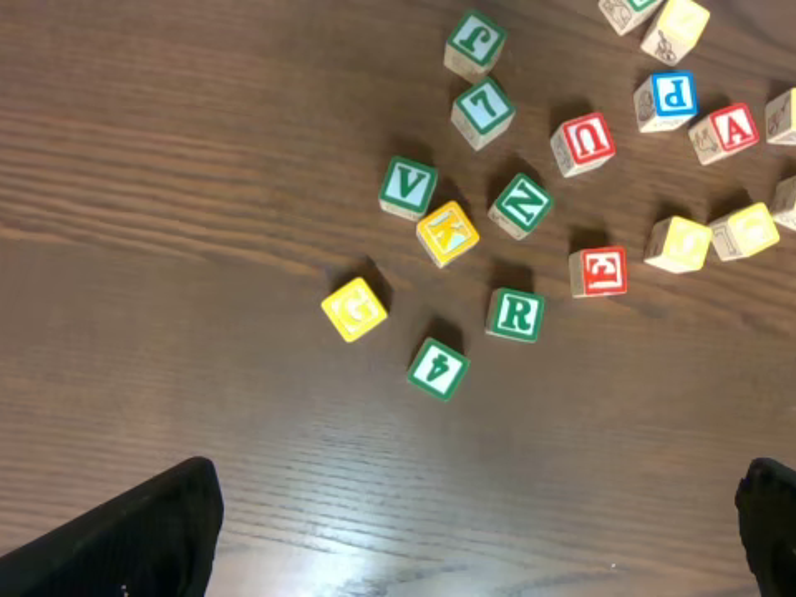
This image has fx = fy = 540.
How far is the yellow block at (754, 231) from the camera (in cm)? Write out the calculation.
Actual size ≈ 3.0 cm
Edge pixels: (744, 210), (763, 248)
Size in pixels = √((763 - 744)² + (248 - 210)²) = 42 px
Distance = focal length × actual size / size in pixels = 540 × 3.0 / 42 = 38.6 cm
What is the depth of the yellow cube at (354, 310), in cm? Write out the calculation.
Actual size ≈ 3.2 cm
Edge pixels: (339, 289), (369, 330)
Size in pixels = √((369 - 339)² + (330 - 289)²) = 51 px
Distance = focal length × actual size / size in pixels = 540 × 3.2 / 51 = 33.9 cm
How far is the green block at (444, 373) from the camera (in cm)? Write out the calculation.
Actual size ≈ 3.1 cm
Edge pixels: (417, 358), (460, 382)
Size in pixels = √((460 - 417)² + (382 - 358)²) = 49 px
Distance = focal length × actual size / size in pixels = 540 × 3.1 / 49 = 34.2 cm
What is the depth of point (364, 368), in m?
0.360
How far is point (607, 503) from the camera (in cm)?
37.5
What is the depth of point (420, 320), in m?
0.366
